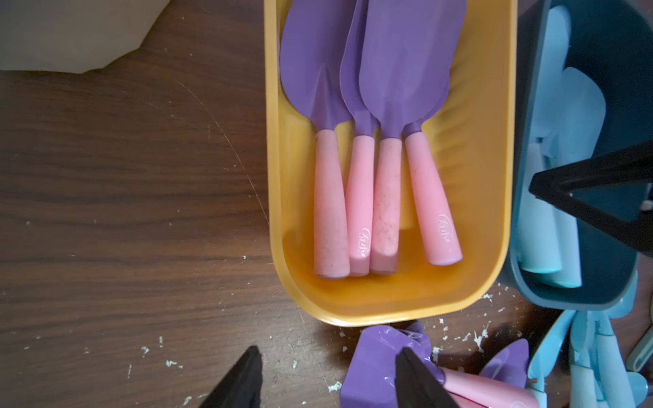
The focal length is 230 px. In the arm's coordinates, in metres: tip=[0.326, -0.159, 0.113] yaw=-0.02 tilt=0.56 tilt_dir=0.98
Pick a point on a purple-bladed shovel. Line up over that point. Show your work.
Purple-bladed shovel: at (318, 20)
Where the gripper would land: (308, 312)
Offset right in the image ≈ 0.019 m
Offset up in the image ≈ 0.183 m
Image right, in the arm's axes = (cos(yaw), sin(yaw)) = (cos(-0.02), sin(-0.02)) = (1.000, -0.020)
Image up, in the arm's axes = (-sin(yaw), cos(yaw)) = (0.020, 1.000)
Move = offset right × image right + offset up × image up = 0.019 × (1.000, -0.020) + 0.183 × (0.020, 1.000) = (0.023, 0.183) m
Target = tip + move = (0.326, -0.159) + (0.023, 0.183) = (0.349, 0.024) m
Length of the move = √(0.023² + 0.183²) = 0.184 m
Lined up already (within 0.02 m)? 0.184 ≥ 0.02, so no
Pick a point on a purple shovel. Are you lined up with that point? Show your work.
Purple shovel: at (411, 30)
Where the gripper would land: (308, 312)
Offset right in the image ≈ 0.087 m
Offset up in the image ≈ 0.179 m
Image right, in the arm's axes = (cos(yaw), sin(yaw)) = (cos(-0.02), sin(-0.02)) = (1.000, -0.020)
Image up, in the arm's axes = (-sin(yaw), cos(yaw)) = (0.020, 1.000)
Move = offset right × image right + offset up × image up = 0.087 × (1.000, -0.020) + 0.179 × (0.020, 1.000) = (0.091, 0.177) m
Target = tip + move = (0.326, -0.159) + (0.091, 0.177) = (0.417, 0.018) m
Length of the move = √(0.091² + 0.177²) = 0.199 m
Lined up (within 0.02 m)? 0.199 ≥ 0.02, so no
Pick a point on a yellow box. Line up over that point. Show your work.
Yellow box: at (470, 129)
Where the gripper would land: (308, 312)
Offset right in the image ≈ 0.139 m
Offset up in the image ≈ 0.112 m
Image right, in the arm's axes = (cos(yaw), sin(yaw)) = (cos(-0.02), sin(-0.02)) = (1.000, -0.020)
Image up, in the arm's axes = (-sin(yaw), cos(yaw)) = (0.020, 1.000)
Move = offset right × image right + offset up × image up = 0.139 × (1.000, -0.020) + 0.112 × (0.020, 1.000) = (0.141, 0.109) m
Target = tip + move = (0.326, -0.159) + (0.141, 0.109) = (0.467, -0.050) m
Length of the move = √(0.141² + 0.109²) = 0.178 m
Lined up already (within 0.02 m)? 0.178 ≥ 0.02, so no
